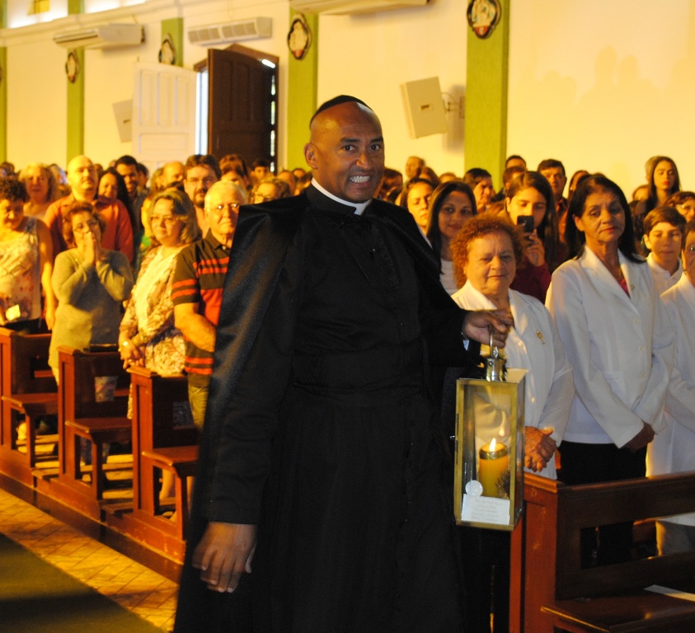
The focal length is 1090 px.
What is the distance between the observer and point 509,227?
425 cm

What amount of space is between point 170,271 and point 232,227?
61cm

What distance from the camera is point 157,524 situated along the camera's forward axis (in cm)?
550

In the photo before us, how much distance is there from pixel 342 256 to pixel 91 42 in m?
15.7

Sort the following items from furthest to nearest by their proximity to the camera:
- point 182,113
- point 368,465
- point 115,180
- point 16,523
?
point 182,113
point 115,180
point 16,523
point 368,465

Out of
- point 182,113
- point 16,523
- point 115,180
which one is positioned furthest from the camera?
point 182,113

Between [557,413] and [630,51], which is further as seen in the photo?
[630,51]

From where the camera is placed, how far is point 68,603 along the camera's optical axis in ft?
15.4

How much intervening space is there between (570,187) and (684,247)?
3.82 m

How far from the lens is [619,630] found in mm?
3172

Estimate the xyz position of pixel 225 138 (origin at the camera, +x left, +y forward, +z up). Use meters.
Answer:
(1.66, 14.85, 2.41)

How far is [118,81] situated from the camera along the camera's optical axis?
17.7 m

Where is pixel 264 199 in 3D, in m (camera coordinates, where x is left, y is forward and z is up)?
(0.49, 6.46, 0.69)

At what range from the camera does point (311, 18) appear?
46.5 feet

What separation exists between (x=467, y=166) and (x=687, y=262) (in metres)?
7.42

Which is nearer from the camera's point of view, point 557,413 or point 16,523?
point 557,413

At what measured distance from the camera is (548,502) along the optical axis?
3312 mm

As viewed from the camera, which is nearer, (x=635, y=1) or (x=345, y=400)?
(x=345, y=400)

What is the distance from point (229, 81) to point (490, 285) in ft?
36.5

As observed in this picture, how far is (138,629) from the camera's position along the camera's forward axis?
4402 millimetres

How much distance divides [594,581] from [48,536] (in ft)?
10.9

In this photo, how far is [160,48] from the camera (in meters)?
16.6

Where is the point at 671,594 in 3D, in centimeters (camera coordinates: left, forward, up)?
(-105, 355, -90)
